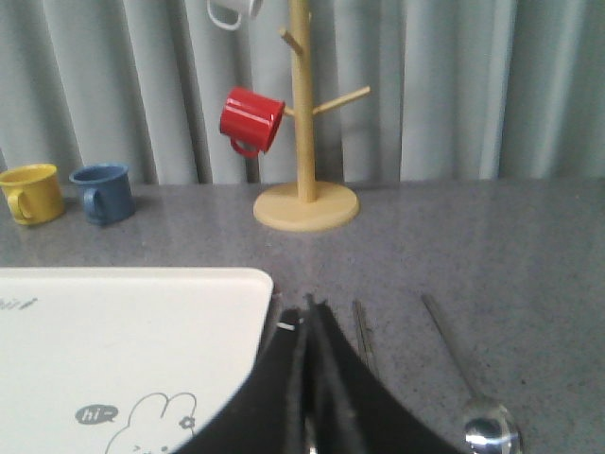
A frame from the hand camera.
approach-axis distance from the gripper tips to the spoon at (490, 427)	16 centimetres
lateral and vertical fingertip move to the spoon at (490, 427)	Right 13 centimetres; down 18 centimetres
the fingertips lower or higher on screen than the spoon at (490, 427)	Higher
